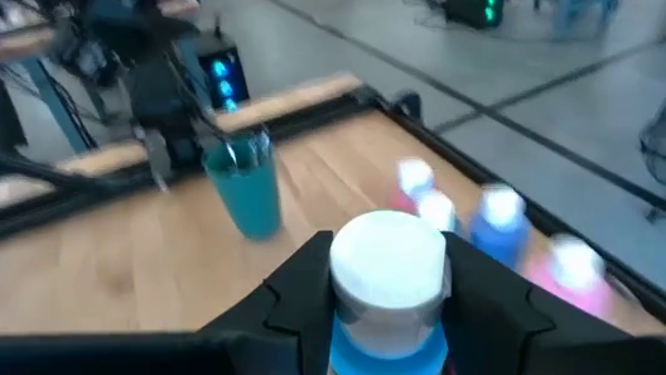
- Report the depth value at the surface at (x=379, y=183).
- 0.62 m
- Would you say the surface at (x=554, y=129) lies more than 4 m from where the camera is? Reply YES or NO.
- NO
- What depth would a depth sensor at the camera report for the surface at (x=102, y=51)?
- 0.34 m
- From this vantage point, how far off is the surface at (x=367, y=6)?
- 4.25 m
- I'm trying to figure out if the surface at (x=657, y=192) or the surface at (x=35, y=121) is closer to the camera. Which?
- The surface at (x=657, y=192)
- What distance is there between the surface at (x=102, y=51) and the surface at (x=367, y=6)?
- 4.33 m
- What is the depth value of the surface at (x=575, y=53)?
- 2.85 m
